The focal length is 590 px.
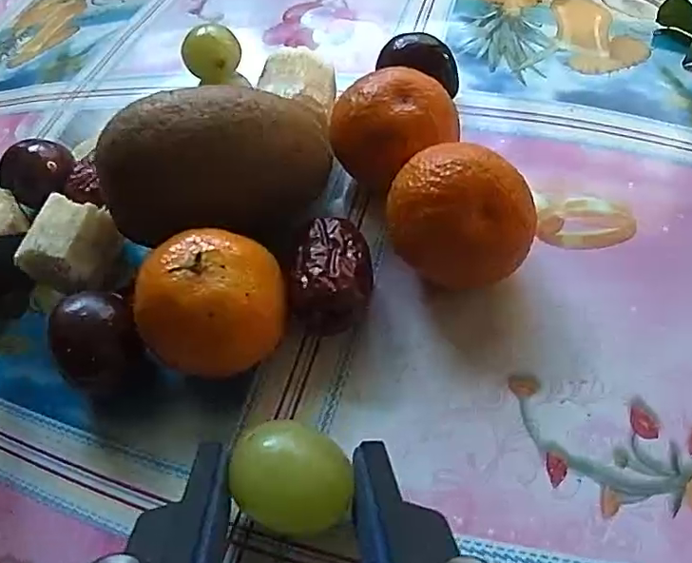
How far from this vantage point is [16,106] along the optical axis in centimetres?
24.2

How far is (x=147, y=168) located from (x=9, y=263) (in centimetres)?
5.5

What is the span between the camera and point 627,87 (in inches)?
7.62

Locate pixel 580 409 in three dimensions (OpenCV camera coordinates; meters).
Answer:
(0.056, 0.029, 0.128)

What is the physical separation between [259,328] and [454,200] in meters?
0.053

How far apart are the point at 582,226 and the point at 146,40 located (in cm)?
21.2

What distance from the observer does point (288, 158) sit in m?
0.145

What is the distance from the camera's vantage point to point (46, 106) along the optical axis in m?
0.235

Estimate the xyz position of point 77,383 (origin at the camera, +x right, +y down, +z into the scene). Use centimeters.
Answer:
(-6.5, 2.5, 13.1)

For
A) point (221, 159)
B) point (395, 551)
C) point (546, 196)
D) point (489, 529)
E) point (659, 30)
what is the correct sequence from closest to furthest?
point (395, 551) → point (489, 529) → point (221, 159) → point (546, 196) → point (659, 30)

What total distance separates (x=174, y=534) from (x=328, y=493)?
3.4 centimetres

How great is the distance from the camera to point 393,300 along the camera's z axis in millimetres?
152

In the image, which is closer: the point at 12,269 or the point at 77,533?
the point at 77,533

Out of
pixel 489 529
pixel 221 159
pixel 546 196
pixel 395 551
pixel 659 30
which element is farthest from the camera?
pixel 659 30

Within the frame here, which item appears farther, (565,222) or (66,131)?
(66,131)

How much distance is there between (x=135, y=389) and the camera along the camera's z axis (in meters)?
0.145

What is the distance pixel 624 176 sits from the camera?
6.60 inches

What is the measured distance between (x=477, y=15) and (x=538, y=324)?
0.152m

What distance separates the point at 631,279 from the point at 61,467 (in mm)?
160

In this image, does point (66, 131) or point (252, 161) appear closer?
point (252, 161)

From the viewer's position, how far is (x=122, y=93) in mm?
227

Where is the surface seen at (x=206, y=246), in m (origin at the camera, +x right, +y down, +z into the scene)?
(-0.031, -0.008, 0.128)

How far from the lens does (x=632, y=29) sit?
21.8cm
